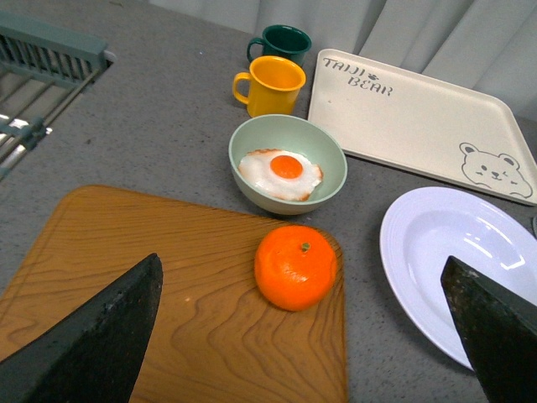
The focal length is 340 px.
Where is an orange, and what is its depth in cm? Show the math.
Position in the image: (294, 266)
Opposite edges: (296, 225), (296, 311)
Size in pixels = 311 − 225 = 86 px
Physical size ≈ 7.4 cm
Distance = focal length × physical size / size in pixels = 340 × 7.4 / 86 = 29.3 cm
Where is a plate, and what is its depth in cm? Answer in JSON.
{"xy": [435, 252], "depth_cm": 39.3}
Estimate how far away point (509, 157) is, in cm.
55.0
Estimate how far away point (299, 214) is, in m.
0.395
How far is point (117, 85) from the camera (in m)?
0.473
